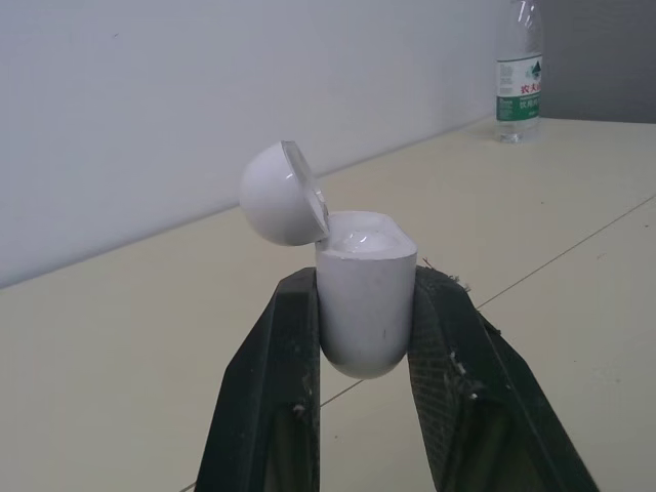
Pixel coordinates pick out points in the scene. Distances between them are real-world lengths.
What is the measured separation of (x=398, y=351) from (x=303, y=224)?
0.032 m

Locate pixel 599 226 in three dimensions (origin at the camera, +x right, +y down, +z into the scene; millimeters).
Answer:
(257, -19, 380)

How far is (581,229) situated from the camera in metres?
0.379

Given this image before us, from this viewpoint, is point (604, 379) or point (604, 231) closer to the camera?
point (604, 379)

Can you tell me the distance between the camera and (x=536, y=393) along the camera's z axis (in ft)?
0.202

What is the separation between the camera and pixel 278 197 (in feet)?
0.244

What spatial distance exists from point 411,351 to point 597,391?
20.0 centimetres

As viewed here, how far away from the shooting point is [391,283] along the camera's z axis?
7.7cm

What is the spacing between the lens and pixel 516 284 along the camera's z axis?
1.053ft

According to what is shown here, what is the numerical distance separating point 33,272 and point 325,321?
624mm

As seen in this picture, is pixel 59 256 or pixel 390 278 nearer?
pixel 390 278

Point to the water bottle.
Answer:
[519, 60]

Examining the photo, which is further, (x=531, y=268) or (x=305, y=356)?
(x=531, y=268)

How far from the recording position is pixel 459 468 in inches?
2.55

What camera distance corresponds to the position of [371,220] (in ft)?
0.282

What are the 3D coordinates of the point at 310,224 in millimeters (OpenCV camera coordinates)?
(-4, -4, 79)

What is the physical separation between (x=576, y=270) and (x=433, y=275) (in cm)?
30.1

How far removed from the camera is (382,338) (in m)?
0.079
